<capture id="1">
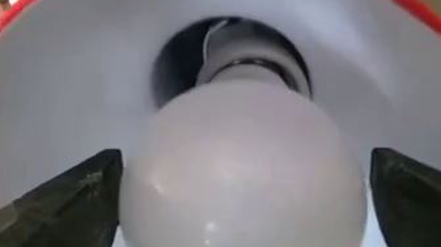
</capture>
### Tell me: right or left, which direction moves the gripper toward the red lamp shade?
left

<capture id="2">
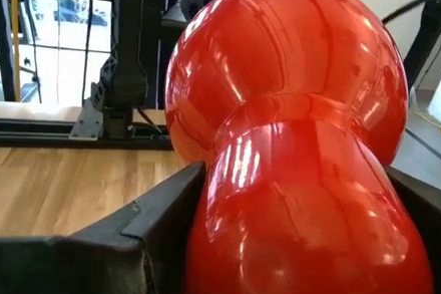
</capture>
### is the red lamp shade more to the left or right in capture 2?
right

